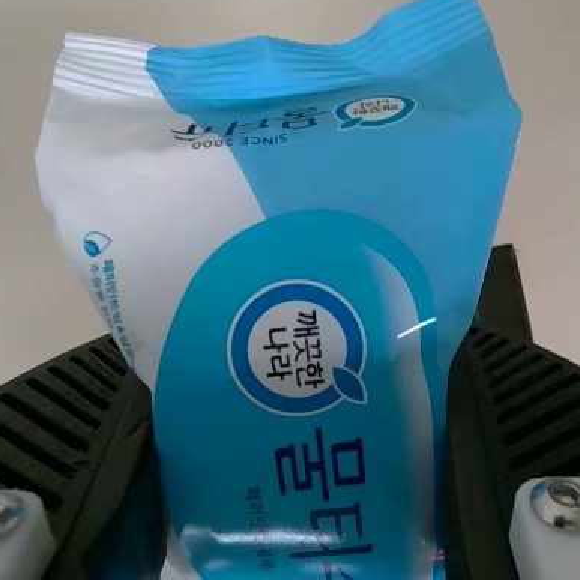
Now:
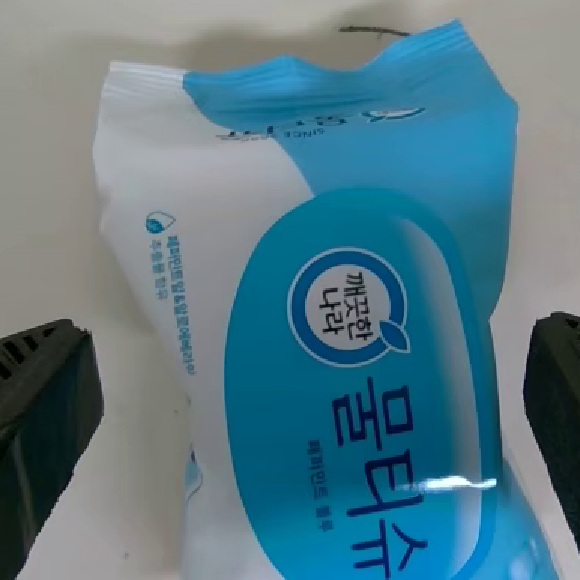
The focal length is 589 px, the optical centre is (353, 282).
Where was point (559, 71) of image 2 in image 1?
[548, 146]
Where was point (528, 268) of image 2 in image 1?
[549, 260]
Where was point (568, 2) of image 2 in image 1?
[546, 108]
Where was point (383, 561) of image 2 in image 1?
moved
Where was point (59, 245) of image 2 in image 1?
hidden
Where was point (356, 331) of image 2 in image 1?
moved
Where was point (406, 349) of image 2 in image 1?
moved
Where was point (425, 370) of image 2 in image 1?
moved
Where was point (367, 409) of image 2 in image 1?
moved
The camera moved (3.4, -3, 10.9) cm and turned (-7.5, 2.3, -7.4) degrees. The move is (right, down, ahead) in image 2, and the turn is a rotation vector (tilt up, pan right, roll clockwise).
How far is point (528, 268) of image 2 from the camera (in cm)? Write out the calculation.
Same point in image 1: (549, 260)
Lens distortion: small
Without the rotation = (549, 260) rotated by (7.5, -2.3, 7.4) degrees = (531, 207)
Disparity in y = 207 - 268 = -61 px
Pixels from centre = 207 - 282 = -75 px
Depth = (focal length × move down - pixels from centre × move ahead) / disparity = (589 × (-3) - (-75) × 10.9) / (-61) = (-1767 - (-817.5)) / (-61) = -949.5 / (-61) = 15.6 cm
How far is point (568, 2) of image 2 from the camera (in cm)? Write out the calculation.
Same point in image 1: (546, 108)
Lens distortion: small
Without the rotation = (546, 108) rotated by (7.5, -2.3, 7.4) degrees = (555, 50)
Disparity in y = 50 - 2 = 48 px
Pixels from centre = 50 - 282 = -232 px
Depth = (focal length × move down - pixels from centre × move ahead) / disparity = (589 × (-3) - (-232) × 10.9) / 48 = (-1767 - (-2528.8)) / 48 = 761.8 / 48 = 15.9 cm
